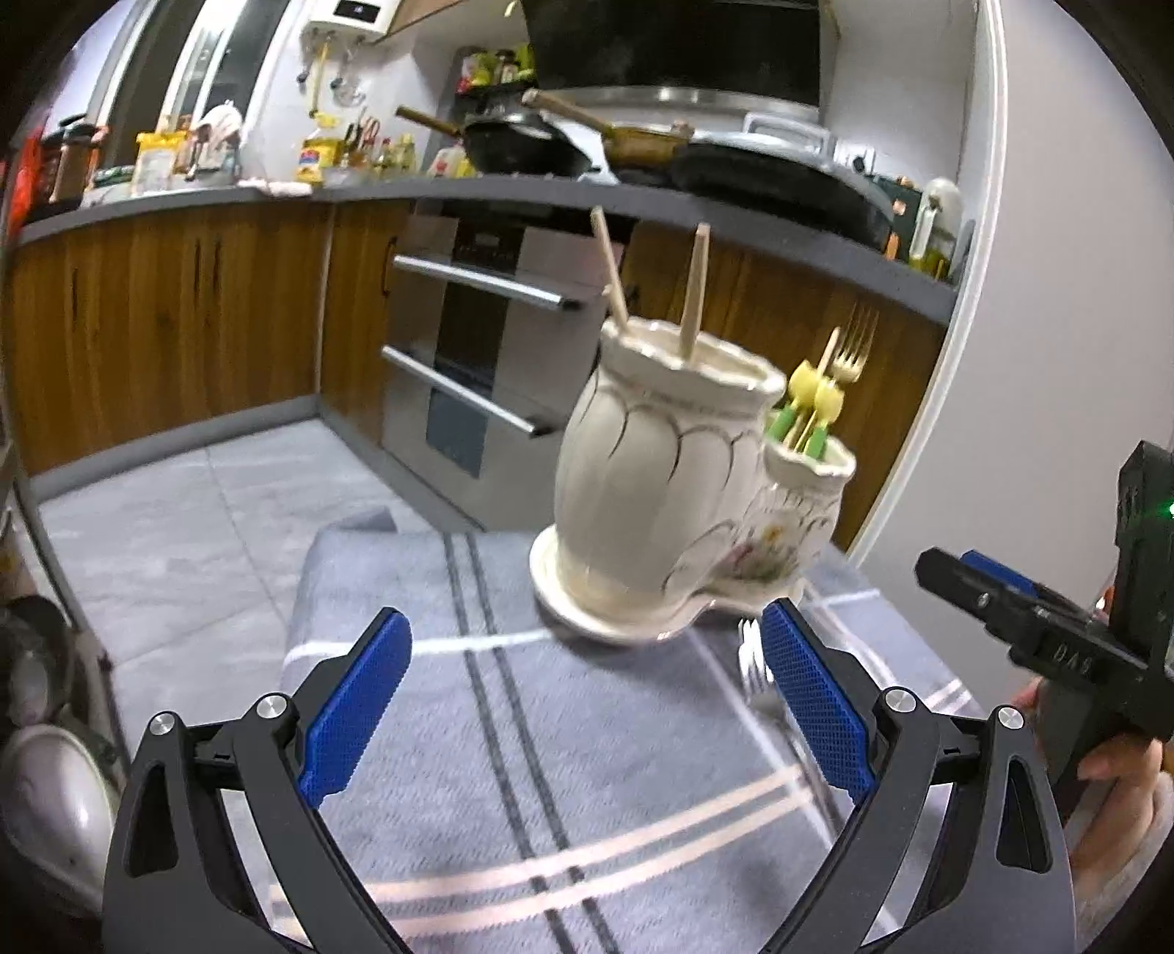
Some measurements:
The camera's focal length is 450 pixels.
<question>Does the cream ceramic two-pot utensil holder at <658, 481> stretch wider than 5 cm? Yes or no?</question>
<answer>yes</answer>
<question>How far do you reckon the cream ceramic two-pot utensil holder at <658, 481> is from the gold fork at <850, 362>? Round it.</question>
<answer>about 20 cm</answer>
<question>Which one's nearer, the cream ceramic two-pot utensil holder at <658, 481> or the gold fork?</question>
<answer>the cream ceramic two-pot utensil holder</answer>
